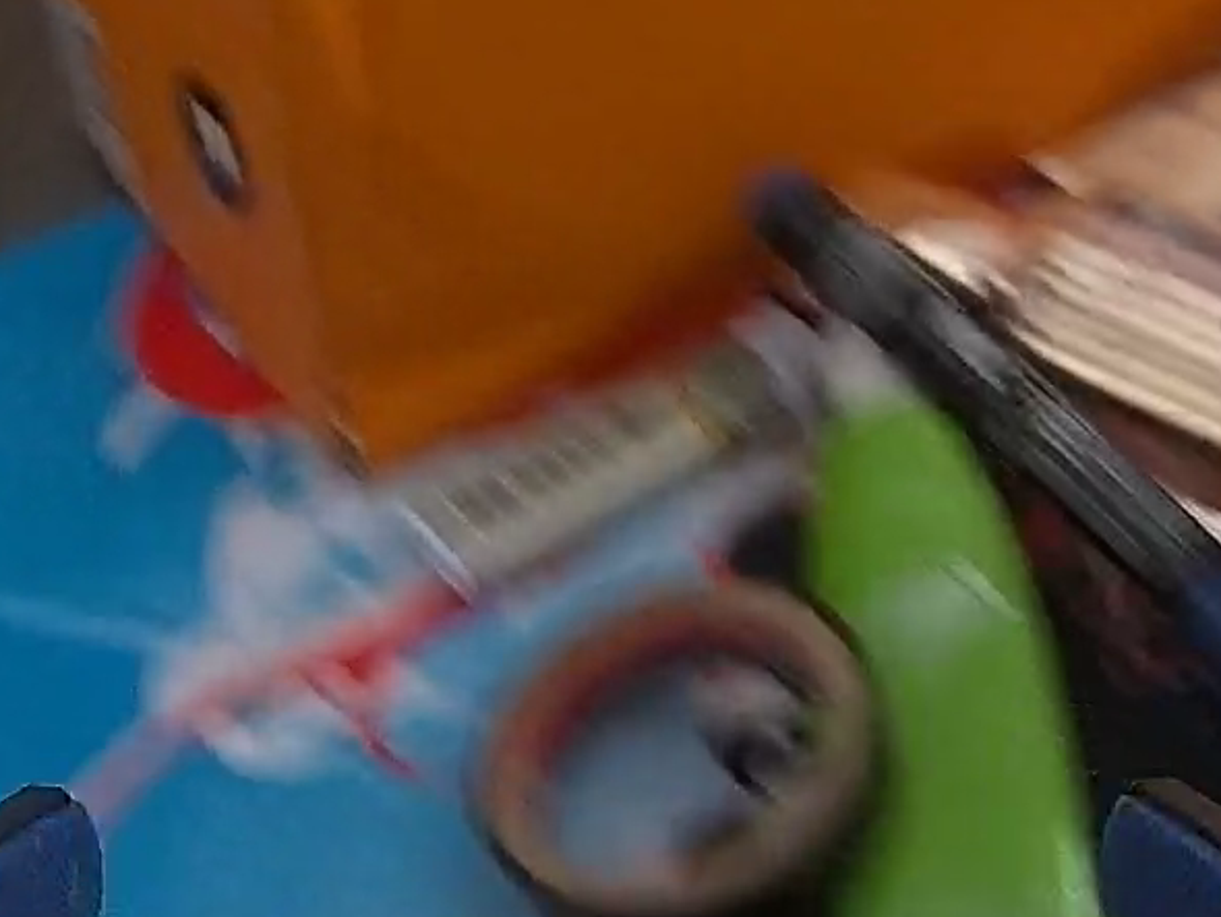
After exchanging the two side halves of this picture, would the right half contain the tape roll?

no

If one arm comes in from the left edge of the photo and another from the right, which arm is farther from the tape roll, left or right?

left

